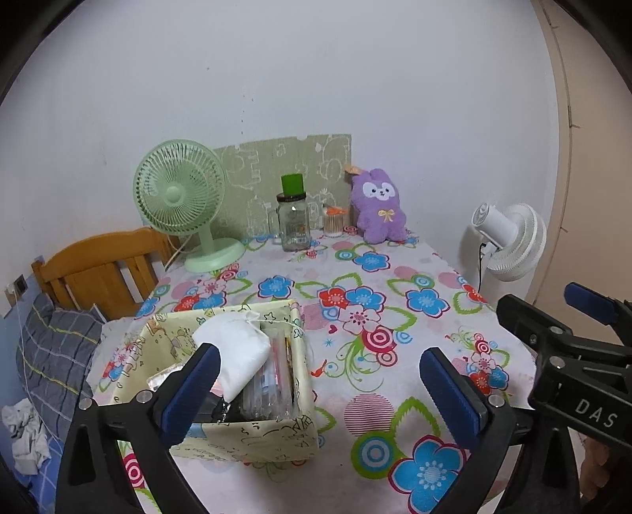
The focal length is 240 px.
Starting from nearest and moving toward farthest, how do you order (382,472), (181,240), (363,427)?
(382,472) → (363,427) → (181,240)

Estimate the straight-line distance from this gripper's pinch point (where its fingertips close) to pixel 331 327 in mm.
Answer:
245

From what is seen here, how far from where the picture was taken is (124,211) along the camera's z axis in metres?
0.592

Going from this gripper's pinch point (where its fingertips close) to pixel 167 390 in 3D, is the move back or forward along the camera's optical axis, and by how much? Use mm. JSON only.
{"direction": "back", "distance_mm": 61}

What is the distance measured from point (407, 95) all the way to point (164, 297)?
854mm

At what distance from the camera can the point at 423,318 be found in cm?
36.4

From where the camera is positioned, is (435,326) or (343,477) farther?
(435,326)

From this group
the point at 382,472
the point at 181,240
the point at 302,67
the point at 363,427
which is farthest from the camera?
the point at 181,240

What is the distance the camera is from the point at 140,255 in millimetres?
651

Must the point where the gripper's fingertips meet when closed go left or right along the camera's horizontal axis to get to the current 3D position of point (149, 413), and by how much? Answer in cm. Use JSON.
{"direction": "left", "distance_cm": 5.7}

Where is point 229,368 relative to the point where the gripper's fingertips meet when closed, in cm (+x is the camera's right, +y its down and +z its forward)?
(-7.9, 4.7, 6.6)

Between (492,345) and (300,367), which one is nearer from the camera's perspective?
(300,367)

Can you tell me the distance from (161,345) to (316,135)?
0.617m

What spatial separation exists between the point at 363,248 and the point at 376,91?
1.537 ft

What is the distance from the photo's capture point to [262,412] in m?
0.175

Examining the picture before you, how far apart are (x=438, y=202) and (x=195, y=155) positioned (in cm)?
73.7

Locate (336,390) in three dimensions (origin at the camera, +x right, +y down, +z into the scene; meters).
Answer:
(0.022, 0.138, 0.274)

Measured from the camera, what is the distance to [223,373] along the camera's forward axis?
0.197m

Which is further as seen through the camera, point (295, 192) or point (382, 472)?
point (295, 192)

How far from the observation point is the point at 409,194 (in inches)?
27.96

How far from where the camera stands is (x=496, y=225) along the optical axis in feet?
1.982

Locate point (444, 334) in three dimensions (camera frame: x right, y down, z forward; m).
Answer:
(0.193, 0.089, 0.329)

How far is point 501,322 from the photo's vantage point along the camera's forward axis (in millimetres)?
111

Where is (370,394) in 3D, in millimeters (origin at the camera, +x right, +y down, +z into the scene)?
(63, 141, 264)

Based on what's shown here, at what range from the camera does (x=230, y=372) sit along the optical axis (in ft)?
0.637

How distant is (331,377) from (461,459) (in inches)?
7.62

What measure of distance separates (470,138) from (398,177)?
0.334m
